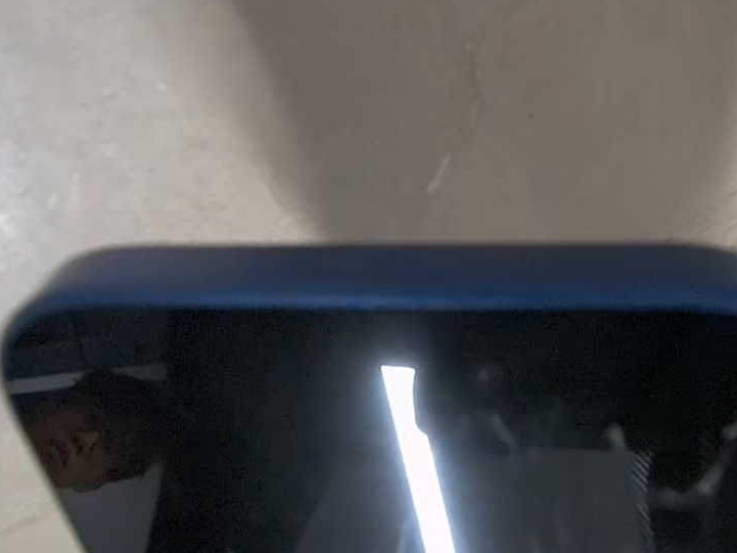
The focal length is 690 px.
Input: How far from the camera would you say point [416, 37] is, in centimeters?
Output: 10.8 centimeters
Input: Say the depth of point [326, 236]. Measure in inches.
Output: 5.3 inches
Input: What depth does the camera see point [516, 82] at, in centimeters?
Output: 12.2 centimeters
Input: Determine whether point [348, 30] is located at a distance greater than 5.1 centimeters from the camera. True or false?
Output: true
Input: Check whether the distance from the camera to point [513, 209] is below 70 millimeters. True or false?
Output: false
